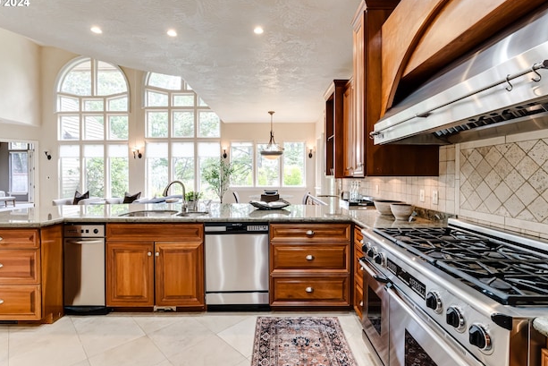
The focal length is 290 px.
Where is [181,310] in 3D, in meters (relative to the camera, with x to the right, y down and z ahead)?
(-0.84, 1.16, 2.65)

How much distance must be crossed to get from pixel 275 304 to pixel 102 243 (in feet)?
5.37

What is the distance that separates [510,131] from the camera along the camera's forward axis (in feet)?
5.11

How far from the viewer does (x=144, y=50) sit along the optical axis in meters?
3.60

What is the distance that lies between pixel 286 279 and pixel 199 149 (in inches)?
281

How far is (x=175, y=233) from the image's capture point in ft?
8.50

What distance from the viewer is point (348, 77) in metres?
4.65

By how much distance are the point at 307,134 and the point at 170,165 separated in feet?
14.2

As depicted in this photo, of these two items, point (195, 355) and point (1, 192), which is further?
point (1, 192)

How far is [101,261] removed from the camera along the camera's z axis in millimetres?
2587

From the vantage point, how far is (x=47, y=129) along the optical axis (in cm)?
925

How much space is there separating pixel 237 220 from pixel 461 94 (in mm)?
1932

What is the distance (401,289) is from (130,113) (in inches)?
375

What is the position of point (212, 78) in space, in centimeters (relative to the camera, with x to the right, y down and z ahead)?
(-98, -165, 463)

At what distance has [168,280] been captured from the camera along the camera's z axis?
8.49 feet

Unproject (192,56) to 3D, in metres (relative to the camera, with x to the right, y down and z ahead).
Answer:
(-1.05, -1.62, 3.77)

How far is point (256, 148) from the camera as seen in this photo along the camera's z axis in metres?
8.89

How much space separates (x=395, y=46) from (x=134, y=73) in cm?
901

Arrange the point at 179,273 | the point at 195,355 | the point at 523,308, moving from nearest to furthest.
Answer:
1. the point at 523,308
2. the point at 195,355
3. the point at 179,273

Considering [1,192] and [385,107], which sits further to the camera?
[1,192]

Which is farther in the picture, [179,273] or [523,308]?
[179,273]

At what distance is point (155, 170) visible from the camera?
9.10 metres

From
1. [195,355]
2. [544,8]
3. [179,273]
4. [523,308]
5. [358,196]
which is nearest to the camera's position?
[523,308]
